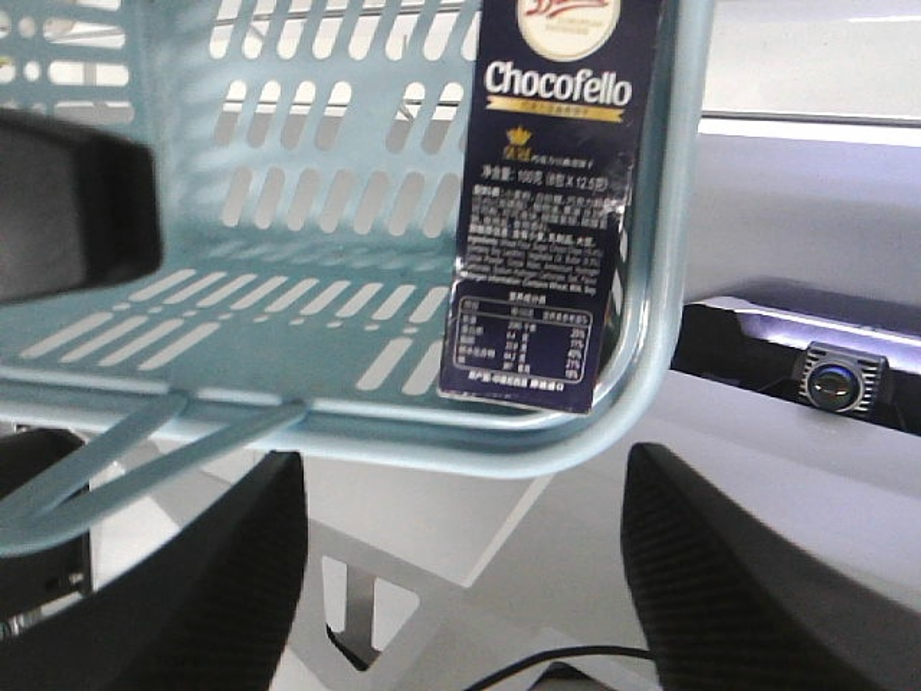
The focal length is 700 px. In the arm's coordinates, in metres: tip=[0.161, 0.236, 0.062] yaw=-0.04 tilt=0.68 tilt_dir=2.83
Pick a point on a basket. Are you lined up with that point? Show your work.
Basket: pixel (289, 245)
Where the gripper would land if lowered straight down: (657, 389)
Error right in the image ~ -0.219 m
Error up in the image ~ 0.019 m
Image right, in the arm's axes = (cos(yaw), sin(yaw)) = (cos(-0.04), sin(-0.04)) = (0.999, -0.040)
Image up, in the arm's axes = (-sin(yaw), cos(yaw)) = (0.040, 0.999)
Move = error right * image right + error up * image up = -0.219 * (0.999, -0.040) + 0.019 * (0.040, 0.999) = (-0.218, 0.028) m
New position = tip + move = (0.161, 0.236) + (-0.218, 0.028) = (-0.057, 0.264) m
Length of the move = sqrt((-0.218)**2 + 0.028**2) = 0.220 m
Lined up (within 0.02 m)? 0.220 >= 0.02, so no
